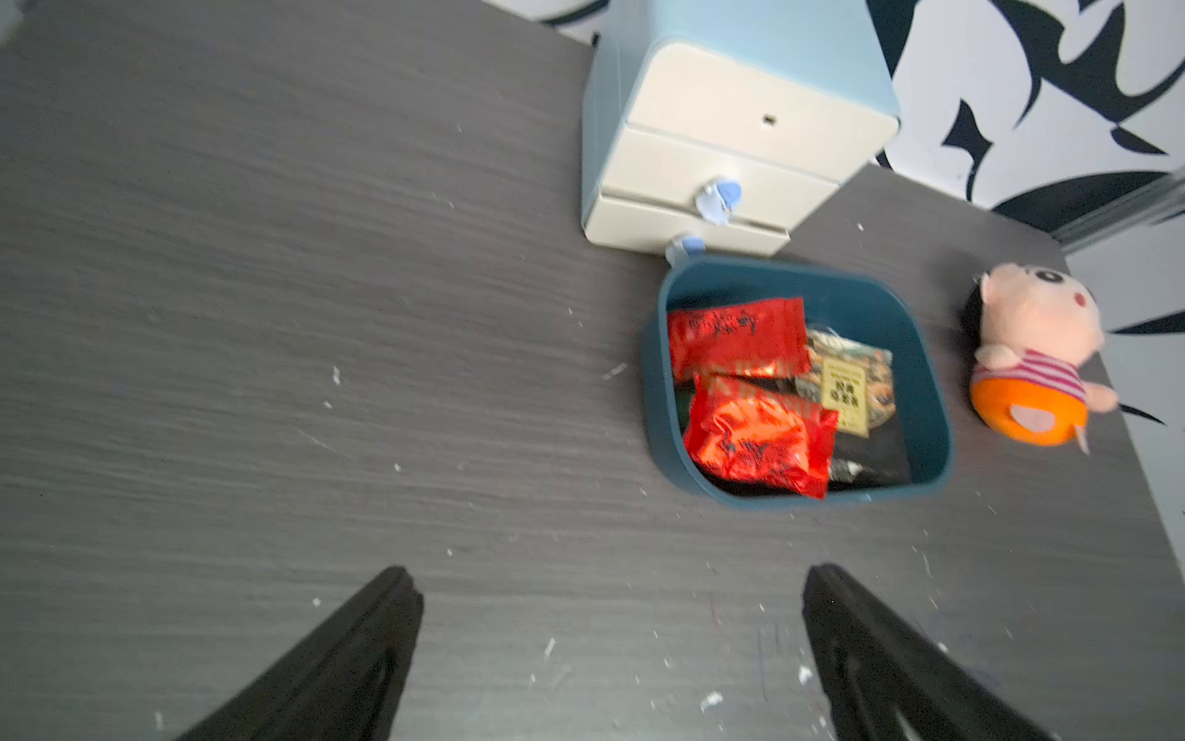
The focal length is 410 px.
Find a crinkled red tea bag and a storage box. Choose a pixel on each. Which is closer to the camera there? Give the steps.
Crinkled red tea bag: pixel (759, 436), depth: about 25.8 cm
Storage box: pixel (853, 304), depth: about 36.6 cm
Comparison: 25.8 < 36.6
Answer: crinkled red tea bag
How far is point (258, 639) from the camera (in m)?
0.211
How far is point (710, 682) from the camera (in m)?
0.269
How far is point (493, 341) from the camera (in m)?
0.299
